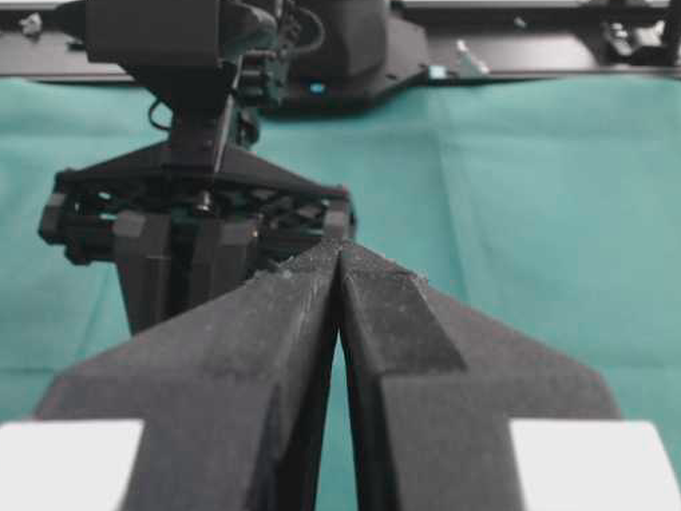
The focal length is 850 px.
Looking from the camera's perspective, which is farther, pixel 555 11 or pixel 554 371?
pixel 555 11

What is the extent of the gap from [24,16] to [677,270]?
23.66 inches

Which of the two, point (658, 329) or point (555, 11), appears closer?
point (658, 329)

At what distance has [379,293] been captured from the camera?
91mm

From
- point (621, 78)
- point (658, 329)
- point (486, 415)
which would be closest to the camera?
point (486, 415)

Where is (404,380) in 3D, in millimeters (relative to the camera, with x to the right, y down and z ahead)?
(5, 9, 61)

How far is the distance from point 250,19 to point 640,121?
429mm

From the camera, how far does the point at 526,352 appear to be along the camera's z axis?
7.0 cm

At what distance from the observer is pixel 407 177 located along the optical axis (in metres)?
0.60

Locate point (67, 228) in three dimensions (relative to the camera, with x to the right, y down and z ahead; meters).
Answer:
(-0.110, -0.011, 0.342)

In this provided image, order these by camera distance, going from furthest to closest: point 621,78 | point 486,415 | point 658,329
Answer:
point 621,78, point 658,329, point 486,415

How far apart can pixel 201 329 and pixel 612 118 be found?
628mm

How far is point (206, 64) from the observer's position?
0.29 meters

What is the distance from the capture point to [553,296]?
0.51 m

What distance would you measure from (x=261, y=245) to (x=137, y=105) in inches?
14.86

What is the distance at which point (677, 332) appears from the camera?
0.49 m

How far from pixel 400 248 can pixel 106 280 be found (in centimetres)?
18.3

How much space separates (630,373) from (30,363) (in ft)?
1.07

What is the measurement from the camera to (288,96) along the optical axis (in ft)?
2.16

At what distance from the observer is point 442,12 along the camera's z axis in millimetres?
793

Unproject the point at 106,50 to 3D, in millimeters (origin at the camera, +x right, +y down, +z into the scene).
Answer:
(-80, -70, 288)

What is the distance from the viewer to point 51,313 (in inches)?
19.39

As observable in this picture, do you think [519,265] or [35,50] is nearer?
[519,265]
